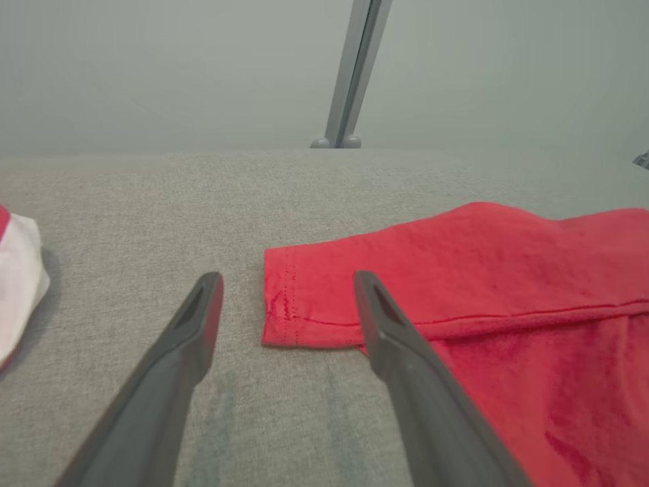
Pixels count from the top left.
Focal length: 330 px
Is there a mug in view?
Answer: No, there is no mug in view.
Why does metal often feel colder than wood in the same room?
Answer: Metal conducts heat away from your skin faster than wood does.
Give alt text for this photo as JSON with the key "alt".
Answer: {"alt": "Two dark gripper fingers reaching toward a red cloth on a grey surface"}
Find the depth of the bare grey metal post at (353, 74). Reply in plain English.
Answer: I'd estimate 60.5 cm.
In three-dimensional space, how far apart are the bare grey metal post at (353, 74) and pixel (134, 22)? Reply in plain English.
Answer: That's roughly 35.4 cm.
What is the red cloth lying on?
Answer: The red cloth is lying on a grey, fabric-like surface.
